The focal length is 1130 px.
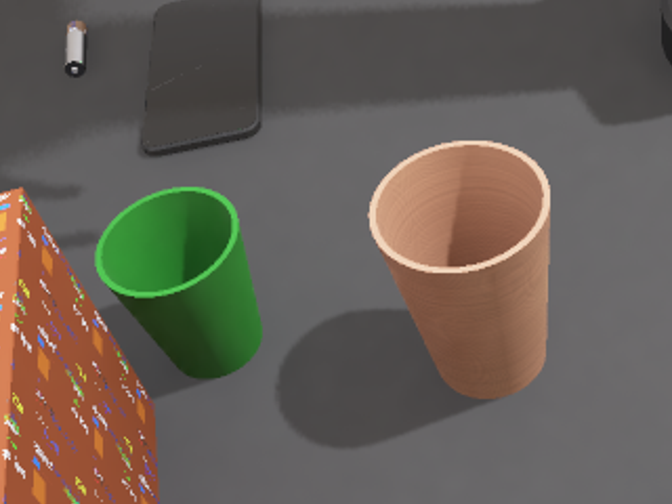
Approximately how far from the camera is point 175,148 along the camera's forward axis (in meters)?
0.717

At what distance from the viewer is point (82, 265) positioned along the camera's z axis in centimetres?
67.2

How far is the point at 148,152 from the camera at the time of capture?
721mm

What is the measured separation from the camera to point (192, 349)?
22.32 inches

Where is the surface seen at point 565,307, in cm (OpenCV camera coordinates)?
(11.7, 2.8, 56.9)

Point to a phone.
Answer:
(204, 72)

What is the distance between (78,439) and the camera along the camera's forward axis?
457 mm

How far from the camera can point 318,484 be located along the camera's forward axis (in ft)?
1.753

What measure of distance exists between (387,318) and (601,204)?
134mm

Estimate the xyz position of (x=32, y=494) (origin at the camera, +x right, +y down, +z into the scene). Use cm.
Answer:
(-10.3, 8.3, 39.5)

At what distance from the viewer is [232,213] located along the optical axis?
55.3cm

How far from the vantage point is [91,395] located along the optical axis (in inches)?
19.25
